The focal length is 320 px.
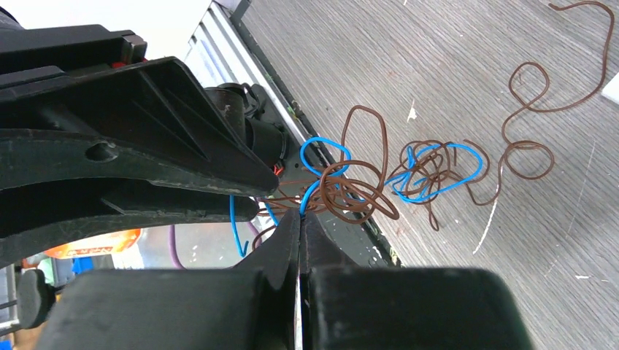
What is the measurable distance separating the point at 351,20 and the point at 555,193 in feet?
0.901

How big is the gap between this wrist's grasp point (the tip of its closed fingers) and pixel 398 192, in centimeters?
19.4

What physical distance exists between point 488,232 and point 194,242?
441 mm

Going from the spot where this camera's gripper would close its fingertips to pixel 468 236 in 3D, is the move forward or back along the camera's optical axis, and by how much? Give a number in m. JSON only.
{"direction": "forward", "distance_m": 0.132}

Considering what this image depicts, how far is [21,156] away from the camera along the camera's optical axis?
3.51 inches

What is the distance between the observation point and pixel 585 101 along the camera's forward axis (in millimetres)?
237

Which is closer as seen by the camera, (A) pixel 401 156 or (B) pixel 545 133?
(B) pixel 545 133

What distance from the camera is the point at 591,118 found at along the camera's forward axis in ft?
0.767

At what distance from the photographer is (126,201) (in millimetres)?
135

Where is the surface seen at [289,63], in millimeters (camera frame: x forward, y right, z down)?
(429, -22, -157)

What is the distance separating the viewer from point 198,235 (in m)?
0.531

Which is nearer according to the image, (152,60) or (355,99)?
(152,60)

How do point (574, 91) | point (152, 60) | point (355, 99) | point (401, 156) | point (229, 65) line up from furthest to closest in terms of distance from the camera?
1. point (229, 65)
2. point (355, 99)
3. point (401, 156)
4. point (574, 91)
5. point (152, 60)

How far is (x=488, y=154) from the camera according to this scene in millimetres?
275

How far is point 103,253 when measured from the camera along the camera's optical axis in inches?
24.18

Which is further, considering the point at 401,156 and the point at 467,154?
the point at 401,156

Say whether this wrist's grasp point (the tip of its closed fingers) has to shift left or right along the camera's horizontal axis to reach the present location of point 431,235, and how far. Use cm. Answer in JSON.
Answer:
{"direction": "right", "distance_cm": 12.4}

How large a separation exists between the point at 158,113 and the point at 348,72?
276 mm

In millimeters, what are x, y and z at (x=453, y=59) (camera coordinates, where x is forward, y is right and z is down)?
(297, 140, -113)

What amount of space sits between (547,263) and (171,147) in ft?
0.926

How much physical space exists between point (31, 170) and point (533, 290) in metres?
0.321

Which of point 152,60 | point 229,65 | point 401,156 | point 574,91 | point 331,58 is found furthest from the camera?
point 229,65

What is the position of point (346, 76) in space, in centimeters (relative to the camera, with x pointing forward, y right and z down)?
(37.0, 4.8, -12.0)

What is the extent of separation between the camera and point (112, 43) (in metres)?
0.132

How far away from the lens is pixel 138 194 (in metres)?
0.140

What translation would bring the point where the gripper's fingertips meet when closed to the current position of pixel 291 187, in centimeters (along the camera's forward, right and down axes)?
(25.5, -1.5, -0.8)

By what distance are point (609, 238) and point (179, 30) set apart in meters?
0.641
